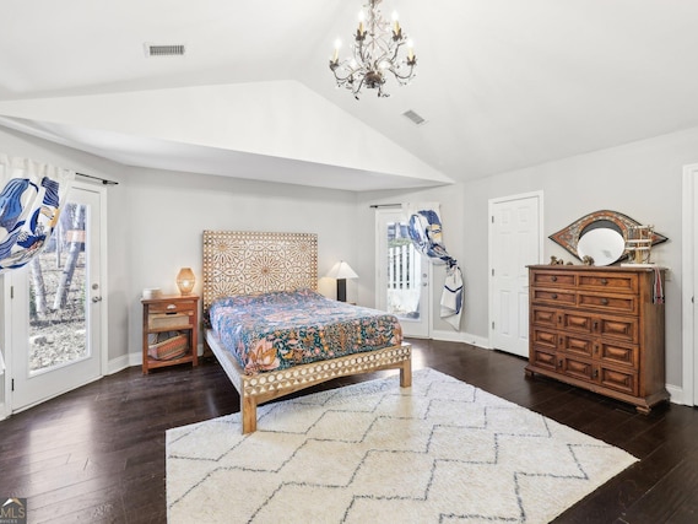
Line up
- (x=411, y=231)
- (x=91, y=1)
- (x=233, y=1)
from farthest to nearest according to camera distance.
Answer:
(x=411, y=231) > (x=233, y=1) > (x=91, y=1)

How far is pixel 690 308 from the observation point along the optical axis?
3.10 meters

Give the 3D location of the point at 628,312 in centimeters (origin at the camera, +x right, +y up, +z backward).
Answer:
(252, -45, -305)

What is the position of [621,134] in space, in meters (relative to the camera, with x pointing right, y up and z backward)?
(2.72, 1.28, -3.38)

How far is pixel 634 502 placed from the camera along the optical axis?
6.14ft

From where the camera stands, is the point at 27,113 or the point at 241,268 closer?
the point at 27,113

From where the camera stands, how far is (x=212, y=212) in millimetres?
4682

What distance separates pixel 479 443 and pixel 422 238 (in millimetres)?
3352

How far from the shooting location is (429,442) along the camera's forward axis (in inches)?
95.1

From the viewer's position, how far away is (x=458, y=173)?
5000 mm

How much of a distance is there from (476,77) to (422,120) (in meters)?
0.88

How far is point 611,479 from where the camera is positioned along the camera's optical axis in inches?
80.7

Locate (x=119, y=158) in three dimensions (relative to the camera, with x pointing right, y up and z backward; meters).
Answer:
(-2.68, 1.20, -3.79)

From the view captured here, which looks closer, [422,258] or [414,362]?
[414,362]

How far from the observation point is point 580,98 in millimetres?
3122

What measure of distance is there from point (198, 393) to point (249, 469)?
4.88 ft

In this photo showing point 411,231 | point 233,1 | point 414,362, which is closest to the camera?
point 233,1

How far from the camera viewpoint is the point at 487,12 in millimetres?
2604

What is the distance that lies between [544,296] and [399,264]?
2.42 metres

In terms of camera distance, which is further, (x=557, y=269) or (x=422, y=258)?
(x=422, y=258)

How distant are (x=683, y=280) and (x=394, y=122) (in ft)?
11.0

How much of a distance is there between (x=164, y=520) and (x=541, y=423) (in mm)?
2700

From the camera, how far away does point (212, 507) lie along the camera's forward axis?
5.80 ft
